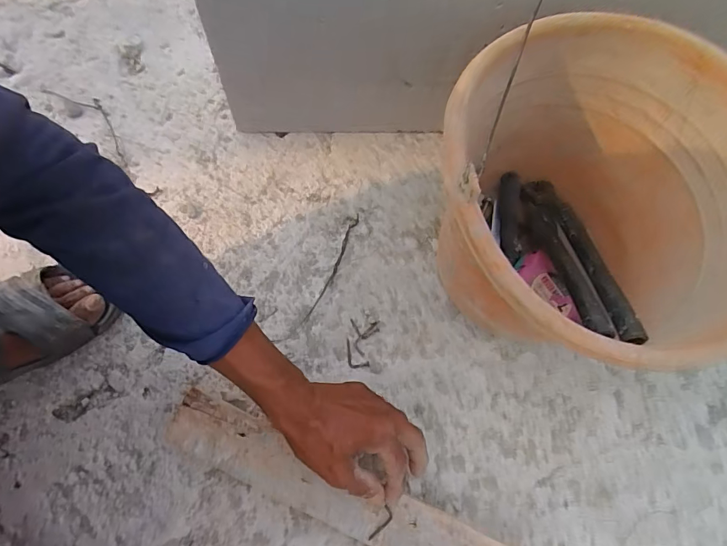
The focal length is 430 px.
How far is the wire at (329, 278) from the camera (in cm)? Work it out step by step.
Edges: (358, 214), (307, 323)
Physical span ≈ 13.8 cm
Apparent span = √((358 − 307)² + (323 − 214)²) = 120 px
Distance from the camera = focal length × physical span ÷ apparent span = 430 × 13.8 ÷ 120 = 49.5 cm
